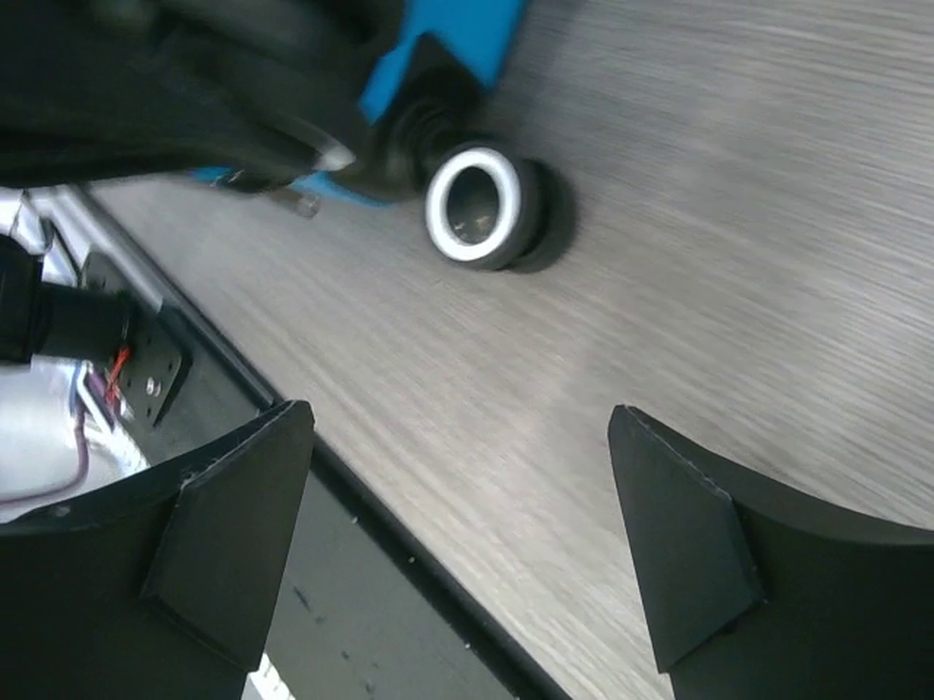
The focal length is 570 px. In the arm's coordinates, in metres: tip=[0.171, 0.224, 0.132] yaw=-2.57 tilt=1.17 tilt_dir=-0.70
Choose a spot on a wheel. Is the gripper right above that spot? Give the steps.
Wheel: at (485, 190)
Where the gripper would land: (615, 438)
Error right in the image ≈ -0.033 m
Error up in the image ≈ 0.101 m
Image right, in the arm's axes = (cos(yaw), sin(yaw)) = (cos(-2.57), sin(-2.57)) = (-0.841, -0.541)
Image up, in the arm's axes = (-sin(yaw), cos(yaw)) = (0.541, -0.841)
Move = error right * image right + error up * image up = -0.033 * (-0.841, -0.541) + 0.101 * (0.541, -0.841) = (0.082, -0.067) m
Target = tip + move = (0.171, 0.224) + (0.082, -0.067) = (0.253, 0.157) m
Length of the move = sqrt(0.082^2 + (-0.067)^2) = 0.106 m
Lined up (within 0.02 m)? 0.106 >= 0.02, so no
